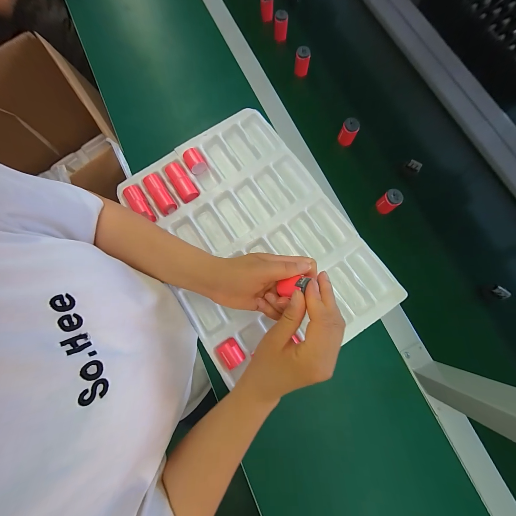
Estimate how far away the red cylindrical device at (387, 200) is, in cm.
40.9
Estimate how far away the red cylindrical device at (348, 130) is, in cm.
44.1
